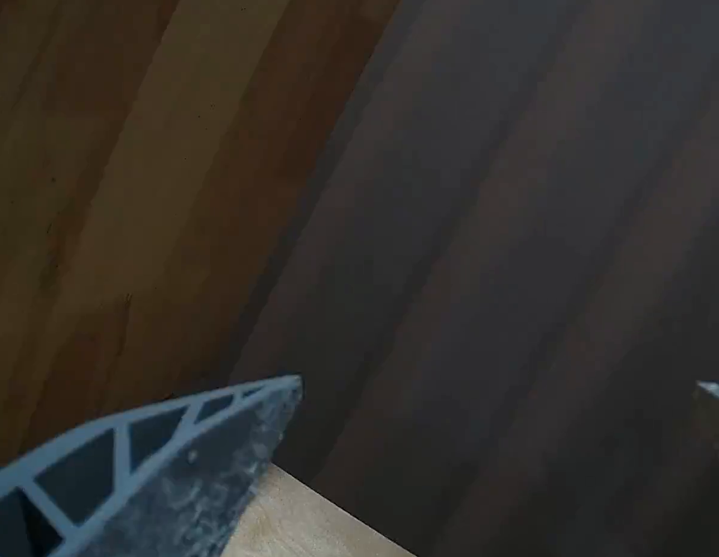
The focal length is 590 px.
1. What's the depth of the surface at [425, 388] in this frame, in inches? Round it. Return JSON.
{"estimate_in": 36}
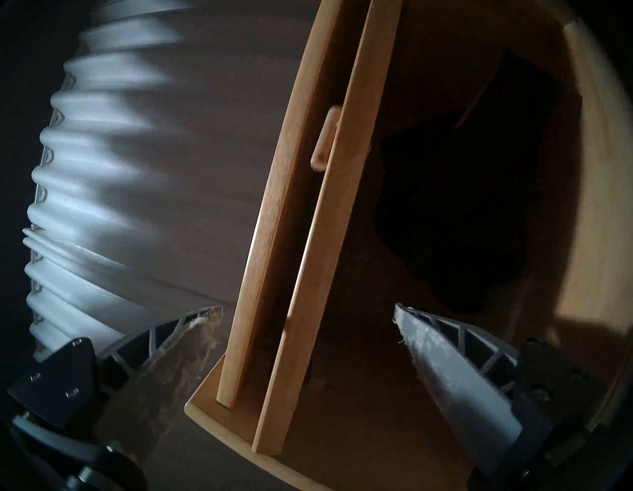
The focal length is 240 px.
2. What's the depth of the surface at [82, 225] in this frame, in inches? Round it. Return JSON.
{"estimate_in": 41}
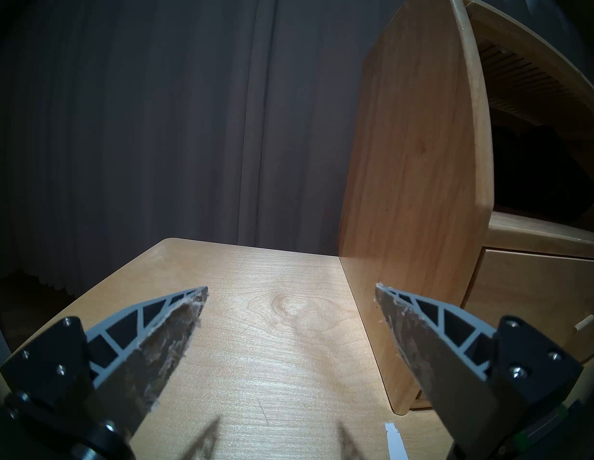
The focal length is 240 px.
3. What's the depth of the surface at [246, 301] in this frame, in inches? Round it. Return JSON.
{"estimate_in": 13}
